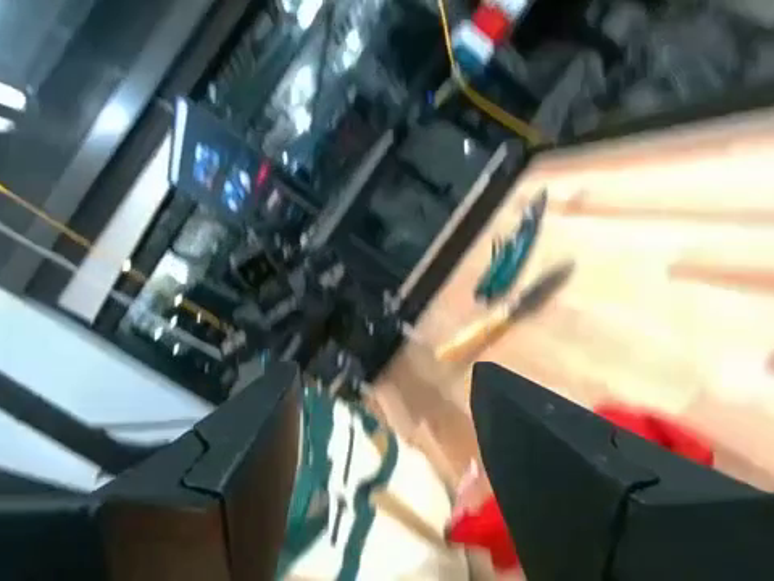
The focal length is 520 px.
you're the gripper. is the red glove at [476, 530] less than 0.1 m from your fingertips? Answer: No.
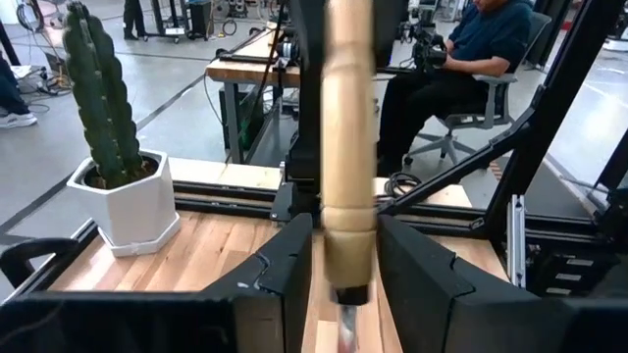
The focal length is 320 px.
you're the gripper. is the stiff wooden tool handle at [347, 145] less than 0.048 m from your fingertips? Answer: Yes.
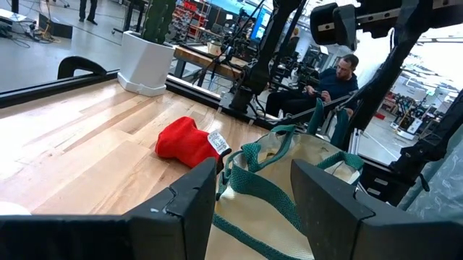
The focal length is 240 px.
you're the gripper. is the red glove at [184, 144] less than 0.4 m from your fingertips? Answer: Yes.
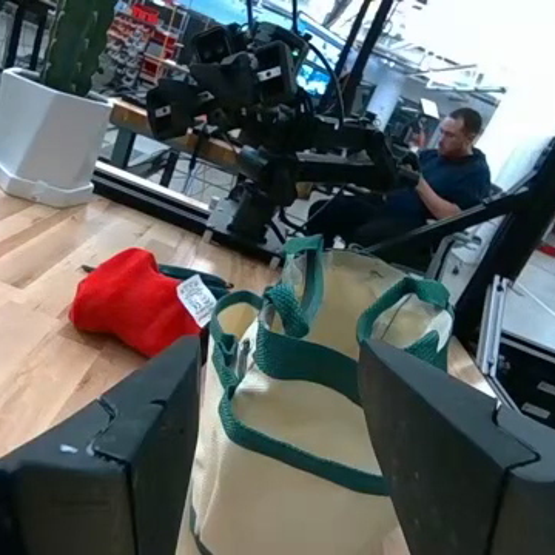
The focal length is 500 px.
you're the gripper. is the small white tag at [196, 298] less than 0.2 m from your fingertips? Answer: No.
